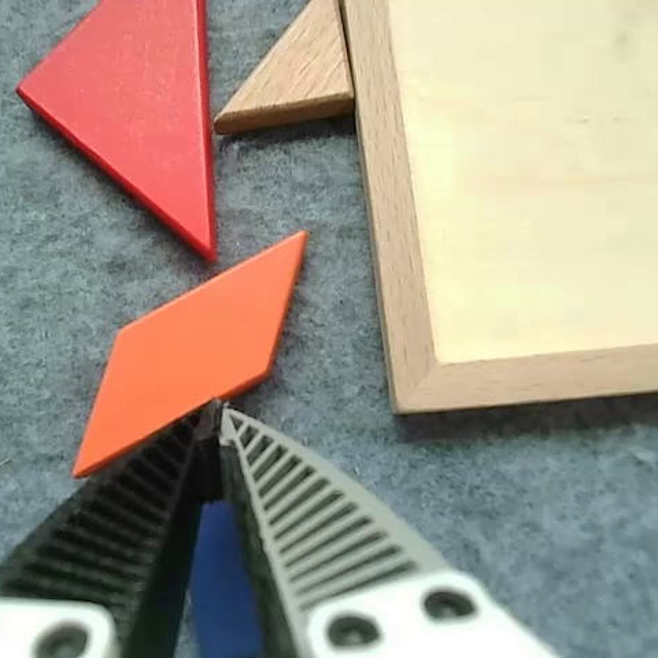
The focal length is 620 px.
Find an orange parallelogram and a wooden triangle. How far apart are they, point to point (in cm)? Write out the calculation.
Orange parallelogram: at (195, 352), depth ≈ 13.8 cm
Wooden triangle: at (298, 84), depth ≈ 14.9 cm
Difference across the image ≈ 6.8 cm
Depth difference = 14.9 − 13.8 = 1.1 cm
Total distance = √(difference across the image² + depth difference²) = √(6.8² + 1.1²) = 6.9 cm
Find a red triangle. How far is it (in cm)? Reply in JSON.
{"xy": [139, 103], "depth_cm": 15.2}
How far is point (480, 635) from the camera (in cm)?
6.8
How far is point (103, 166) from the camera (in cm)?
15.1
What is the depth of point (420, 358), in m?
0.133
